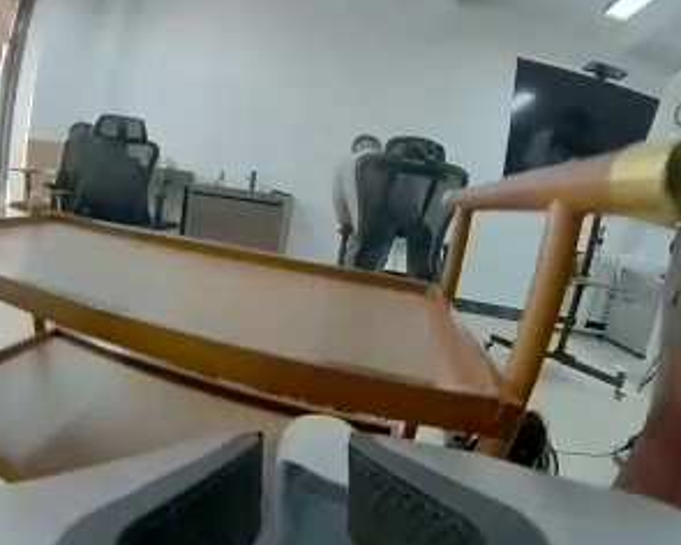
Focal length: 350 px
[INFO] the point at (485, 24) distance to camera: 99.5 in
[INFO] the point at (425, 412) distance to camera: 6.4 in
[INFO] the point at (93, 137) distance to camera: 75.1 in
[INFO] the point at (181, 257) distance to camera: 16.0 in
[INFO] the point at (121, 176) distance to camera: 76.0 in
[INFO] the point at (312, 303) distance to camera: 12.7 in
